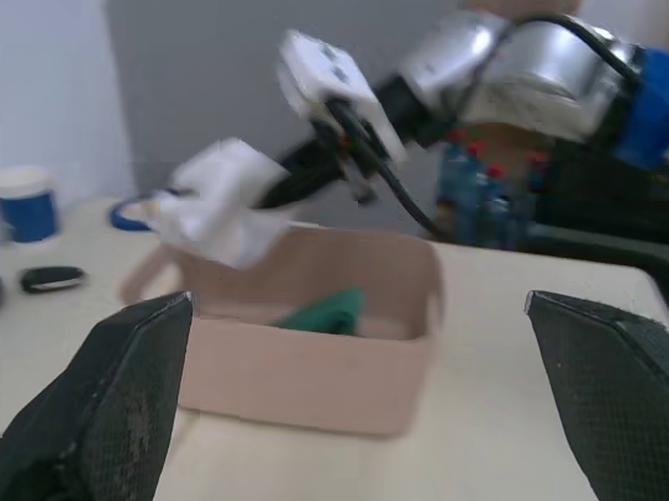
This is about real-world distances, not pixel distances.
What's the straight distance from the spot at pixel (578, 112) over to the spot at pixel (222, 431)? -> 32.5 centimetres.
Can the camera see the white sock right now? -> Yes.
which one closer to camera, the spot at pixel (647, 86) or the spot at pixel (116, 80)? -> The spot at pixel (647, 86).
